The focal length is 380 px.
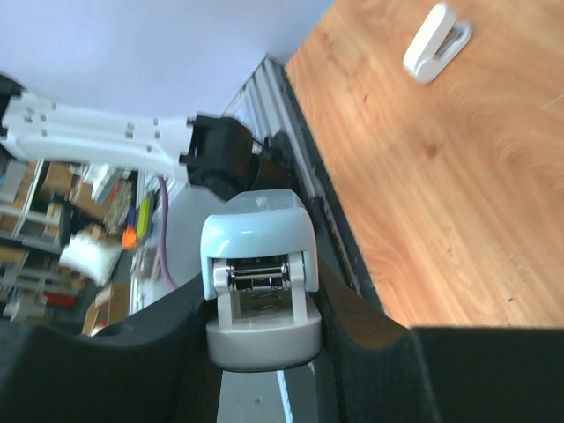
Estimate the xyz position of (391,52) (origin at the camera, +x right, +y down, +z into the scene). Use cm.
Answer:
(13.0, -18.9, 44.5)

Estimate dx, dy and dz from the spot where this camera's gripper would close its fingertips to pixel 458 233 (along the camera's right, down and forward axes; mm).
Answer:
(153, 0, 167)

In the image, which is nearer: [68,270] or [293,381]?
[293,381]

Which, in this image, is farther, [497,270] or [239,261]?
[497,270]

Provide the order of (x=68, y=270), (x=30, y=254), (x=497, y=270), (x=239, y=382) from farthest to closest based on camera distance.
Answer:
(x=68, y=270) → (x=30, y=254) → (x=239, y=382) → (x=497, y=270)

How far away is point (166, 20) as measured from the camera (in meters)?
0.63

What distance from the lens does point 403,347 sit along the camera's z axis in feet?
0.12

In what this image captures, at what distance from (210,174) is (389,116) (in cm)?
20.8

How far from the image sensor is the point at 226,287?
8.8 centimetres

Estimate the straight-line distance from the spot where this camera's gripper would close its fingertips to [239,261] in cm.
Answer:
6.1

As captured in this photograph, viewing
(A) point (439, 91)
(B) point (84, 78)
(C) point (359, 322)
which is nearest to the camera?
(C) point (359, 322)

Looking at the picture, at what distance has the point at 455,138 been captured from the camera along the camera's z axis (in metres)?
0.34

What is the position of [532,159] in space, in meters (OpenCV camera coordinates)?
(0.193, -0.040, 0.286)

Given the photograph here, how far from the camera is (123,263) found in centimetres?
361.5

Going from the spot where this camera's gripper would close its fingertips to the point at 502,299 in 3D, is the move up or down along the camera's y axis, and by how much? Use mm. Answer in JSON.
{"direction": "down", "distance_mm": 46}

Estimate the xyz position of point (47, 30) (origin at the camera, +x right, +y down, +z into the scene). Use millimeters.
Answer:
(-375, -290, 604)

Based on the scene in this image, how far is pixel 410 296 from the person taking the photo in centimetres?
33.4

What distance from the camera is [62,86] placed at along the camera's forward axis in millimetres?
677

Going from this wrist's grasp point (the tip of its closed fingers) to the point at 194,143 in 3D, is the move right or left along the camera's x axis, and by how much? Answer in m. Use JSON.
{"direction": "left", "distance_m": 0.094}

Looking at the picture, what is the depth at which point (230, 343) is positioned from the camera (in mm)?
86

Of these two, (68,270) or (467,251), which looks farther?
(68,270)

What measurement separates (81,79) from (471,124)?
2.118 feet

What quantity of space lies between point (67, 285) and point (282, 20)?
4.89m

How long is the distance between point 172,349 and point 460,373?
4.9 cm

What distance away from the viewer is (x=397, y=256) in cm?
35.6

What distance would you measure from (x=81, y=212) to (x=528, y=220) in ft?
8.88

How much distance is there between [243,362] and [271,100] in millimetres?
592
